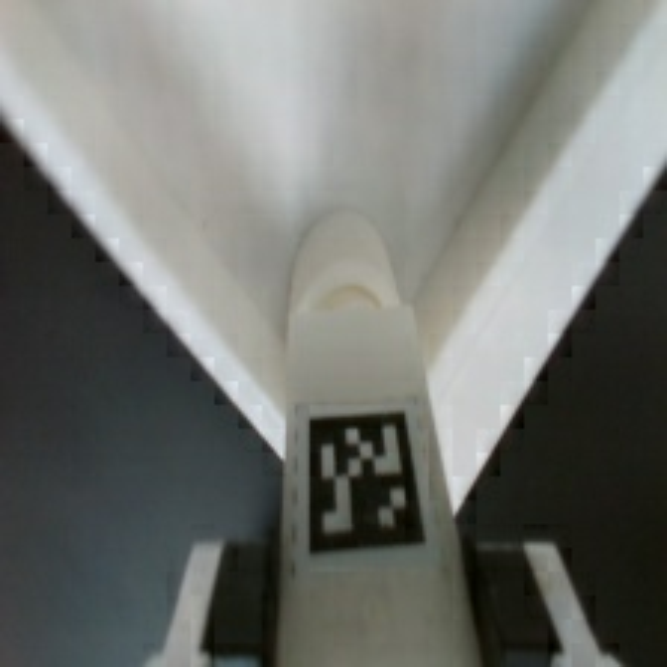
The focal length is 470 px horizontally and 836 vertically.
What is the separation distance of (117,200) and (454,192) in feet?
0.314

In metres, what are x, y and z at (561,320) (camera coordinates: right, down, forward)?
(0.062, -0.001, 0.132)

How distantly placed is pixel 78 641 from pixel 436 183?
155 mm

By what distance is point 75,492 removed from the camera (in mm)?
157

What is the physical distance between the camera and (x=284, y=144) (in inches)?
5.45

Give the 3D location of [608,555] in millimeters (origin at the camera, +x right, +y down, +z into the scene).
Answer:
(109, 52, 191)

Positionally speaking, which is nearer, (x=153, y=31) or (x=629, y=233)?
(x=153, y=31)

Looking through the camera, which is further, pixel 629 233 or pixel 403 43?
pixel 629 233

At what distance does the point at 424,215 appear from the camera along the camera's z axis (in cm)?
14.8

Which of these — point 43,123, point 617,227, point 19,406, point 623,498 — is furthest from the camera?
point 623,498

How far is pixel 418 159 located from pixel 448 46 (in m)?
0.020

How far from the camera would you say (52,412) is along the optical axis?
150mm

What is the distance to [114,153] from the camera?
0.127m

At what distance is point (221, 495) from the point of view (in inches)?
6.49

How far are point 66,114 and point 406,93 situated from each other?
90 millimetres

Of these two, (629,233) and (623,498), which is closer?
(629,233)

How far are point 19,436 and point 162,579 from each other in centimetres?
5.3

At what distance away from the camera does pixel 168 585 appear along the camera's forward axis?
0.556 ft

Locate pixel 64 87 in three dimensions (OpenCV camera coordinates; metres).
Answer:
(-0.069, -0.034, 0.119)

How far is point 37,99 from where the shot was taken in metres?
0.103

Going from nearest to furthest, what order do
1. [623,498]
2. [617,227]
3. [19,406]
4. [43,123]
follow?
[43,123] → [617,227] → [19,406] → [623,498]

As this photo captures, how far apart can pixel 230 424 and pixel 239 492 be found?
1.5 cm

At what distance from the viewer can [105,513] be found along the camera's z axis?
0.161 metres
